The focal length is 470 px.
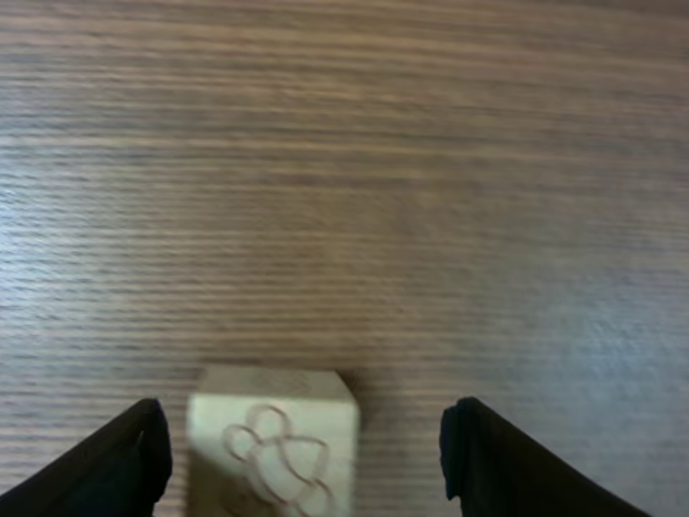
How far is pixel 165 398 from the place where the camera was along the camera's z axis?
11.0 centimetres

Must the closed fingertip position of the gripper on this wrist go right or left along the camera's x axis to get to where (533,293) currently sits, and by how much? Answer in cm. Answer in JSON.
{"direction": "right", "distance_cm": 5.8}

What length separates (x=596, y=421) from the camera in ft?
0.422

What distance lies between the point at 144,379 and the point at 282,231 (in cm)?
4.9

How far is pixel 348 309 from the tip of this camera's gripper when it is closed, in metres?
0.033

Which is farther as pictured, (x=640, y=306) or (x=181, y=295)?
(x=640, y=306)

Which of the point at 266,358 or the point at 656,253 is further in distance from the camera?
the point at 656,253

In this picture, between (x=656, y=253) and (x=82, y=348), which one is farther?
(x=656, y=253)

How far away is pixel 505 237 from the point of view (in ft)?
0.419

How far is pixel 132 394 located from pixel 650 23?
0.175 meters

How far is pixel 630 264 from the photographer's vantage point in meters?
0.134

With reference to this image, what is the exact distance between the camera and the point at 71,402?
10.6 centimetres

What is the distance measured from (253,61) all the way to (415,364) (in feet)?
0.291

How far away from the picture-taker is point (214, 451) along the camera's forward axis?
9.2 cm

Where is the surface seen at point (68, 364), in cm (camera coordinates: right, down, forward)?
(-6.6, 2.5, 10.7)

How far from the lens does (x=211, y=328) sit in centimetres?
11.3

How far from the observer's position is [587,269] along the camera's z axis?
0.131 m

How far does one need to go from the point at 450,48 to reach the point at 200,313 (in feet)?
0.319

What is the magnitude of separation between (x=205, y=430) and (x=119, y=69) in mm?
90

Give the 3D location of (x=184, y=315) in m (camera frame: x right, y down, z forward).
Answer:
(-0.039, 0.014, 0.112)

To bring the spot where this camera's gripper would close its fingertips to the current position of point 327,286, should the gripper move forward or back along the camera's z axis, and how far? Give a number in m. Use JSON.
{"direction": "forward", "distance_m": 0.024}

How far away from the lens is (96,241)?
4.32 inches

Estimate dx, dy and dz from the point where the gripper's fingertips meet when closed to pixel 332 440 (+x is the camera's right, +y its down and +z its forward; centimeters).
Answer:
(0.5, 0.3, 0.0)

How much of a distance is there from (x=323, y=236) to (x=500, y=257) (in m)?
0.048

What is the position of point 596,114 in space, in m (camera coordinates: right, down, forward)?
(0.071, -0.041, 0.135)
